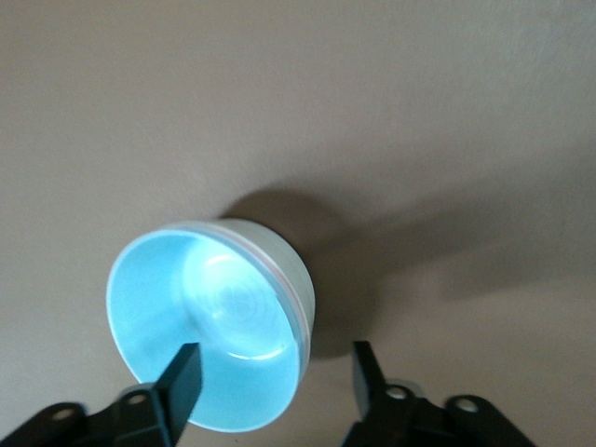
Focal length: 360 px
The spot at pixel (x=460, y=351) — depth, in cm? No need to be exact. Around 21 centimeters.
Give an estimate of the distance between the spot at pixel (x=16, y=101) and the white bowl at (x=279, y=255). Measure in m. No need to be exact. Around 0.24 meters.
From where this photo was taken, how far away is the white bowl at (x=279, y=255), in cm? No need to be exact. Around 18 centimeters.
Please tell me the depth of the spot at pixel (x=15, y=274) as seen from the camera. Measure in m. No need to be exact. Around 0.31 meters.
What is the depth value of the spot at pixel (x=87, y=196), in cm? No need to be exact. Around 26 centimeters.
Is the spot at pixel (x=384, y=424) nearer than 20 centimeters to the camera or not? Yes.
